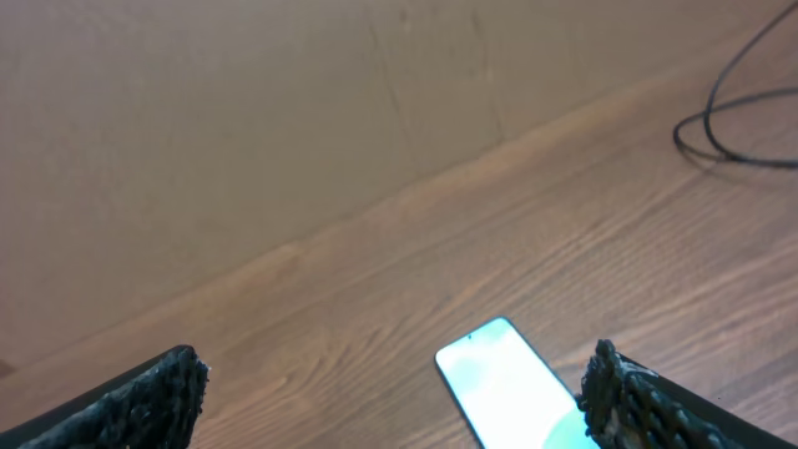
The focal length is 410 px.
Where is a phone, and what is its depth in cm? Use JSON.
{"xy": [516, 403], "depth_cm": 29.8}
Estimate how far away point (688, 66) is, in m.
0.644
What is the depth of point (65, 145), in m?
0.489
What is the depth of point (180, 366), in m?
0.087
